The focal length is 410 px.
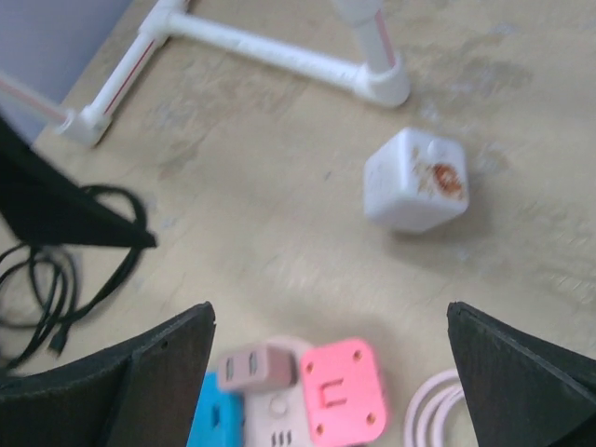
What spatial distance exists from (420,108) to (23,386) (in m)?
0.358

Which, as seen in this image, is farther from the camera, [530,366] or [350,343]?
[350,343]

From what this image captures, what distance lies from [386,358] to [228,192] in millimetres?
231

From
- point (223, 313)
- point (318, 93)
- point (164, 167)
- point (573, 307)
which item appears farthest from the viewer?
point (164, 167)

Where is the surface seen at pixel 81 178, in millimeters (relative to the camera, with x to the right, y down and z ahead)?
(-277, -58, 548)

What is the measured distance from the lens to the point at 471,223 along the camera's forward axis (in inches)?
12.09

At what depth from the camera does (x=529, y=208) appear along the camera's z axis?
291mm

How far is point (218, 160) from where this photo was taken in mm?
451

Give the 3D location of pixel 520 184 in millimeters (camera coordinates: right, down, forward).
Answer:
(173, -30, 300)

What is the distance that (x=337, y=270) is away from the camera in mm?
345

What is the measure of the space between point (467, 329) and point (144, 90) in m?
0.542

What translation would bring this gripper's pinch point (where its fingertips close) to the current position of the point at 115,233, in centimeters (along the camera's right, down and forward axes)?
(-11.5, -2.3, 9.3)

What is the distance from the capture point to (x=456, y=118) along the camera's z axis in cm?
34.2

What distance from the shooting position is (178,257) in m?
0.429

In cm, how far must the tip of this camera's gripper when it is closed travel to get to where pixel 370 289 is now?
18.7

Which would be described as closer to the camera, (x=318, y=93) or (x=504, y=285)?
(x=504, y=285)

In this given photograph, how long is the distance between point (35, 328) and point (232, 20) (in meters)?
0.427

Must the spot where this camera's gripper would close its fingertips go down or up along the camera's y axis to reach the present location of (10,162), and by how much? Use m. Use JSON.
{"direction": "up", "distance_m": 0.056}

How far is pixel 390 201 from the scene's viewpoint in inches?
10.78

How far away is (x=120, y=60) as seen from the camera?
606 millimetres

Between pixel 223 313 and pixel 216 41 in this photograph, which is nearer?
pixel 223 313

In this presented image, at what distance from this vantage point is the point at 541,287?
270 mm

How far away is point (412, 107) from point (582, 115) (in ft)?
0.453

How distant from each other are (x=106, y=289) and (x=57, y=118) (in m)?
0.221

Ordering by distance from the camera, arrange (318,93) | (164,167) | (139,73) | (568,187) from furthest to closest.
(139,73) > (164,167) > (318,93) > (568,187)

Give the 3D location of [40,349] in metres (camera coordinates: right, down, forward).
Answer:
(-0.285, 0.141, 0.473)

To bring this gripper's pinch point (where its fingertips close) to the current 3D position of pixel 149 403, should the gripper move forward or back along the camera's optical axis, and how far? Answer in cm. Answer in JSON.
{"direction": "back", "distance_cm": 5.1}
